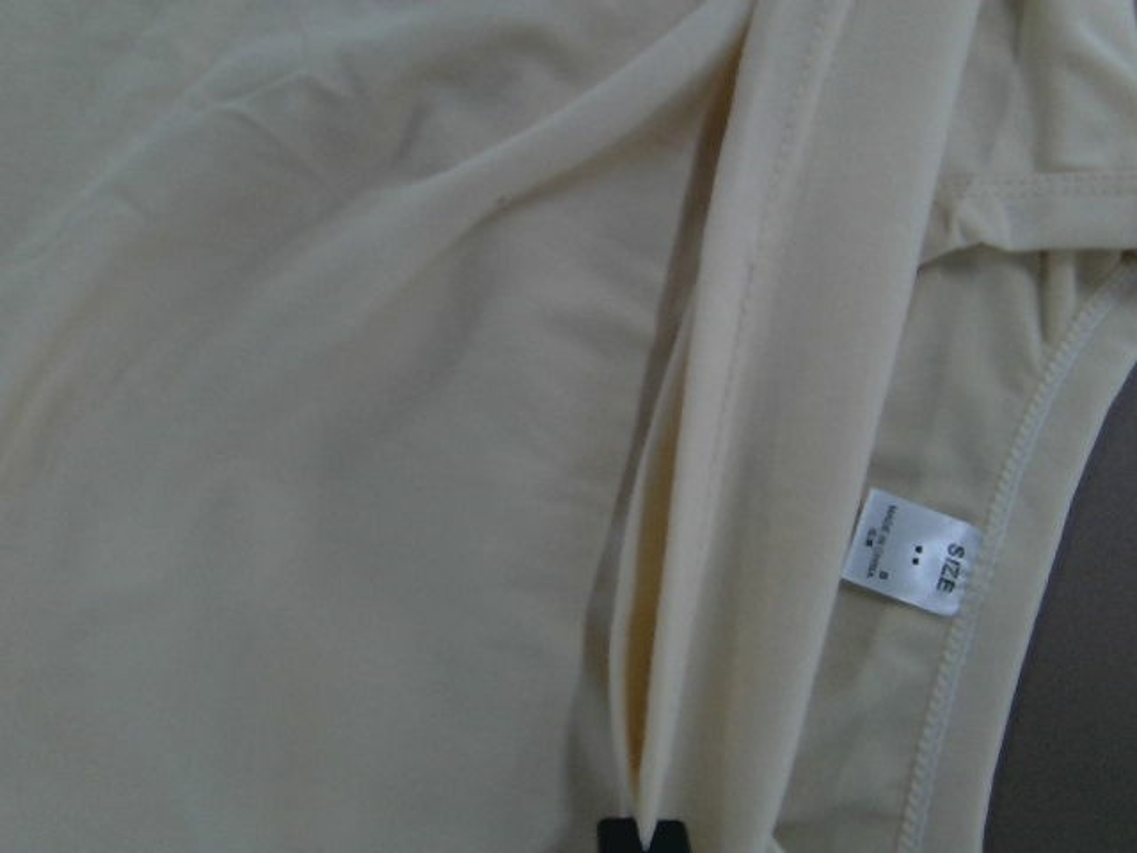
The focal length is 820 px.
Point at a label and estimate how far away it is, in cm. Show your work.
Pixel: (914, 555)
Opposite edges: (896, 597), (928, 508)
Span in the image = √((928 − 896)² + (597 − 508)²) = 95 px
Real span ≈ 2.0 cm
Depth = focal length × real span ÷ span in the image = 820 × 2.0 ÷ 95 = 17.3 cm
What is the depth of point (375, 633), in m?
0.172
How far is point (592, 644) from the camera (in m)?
0.171
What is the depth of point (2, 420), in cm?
16.4
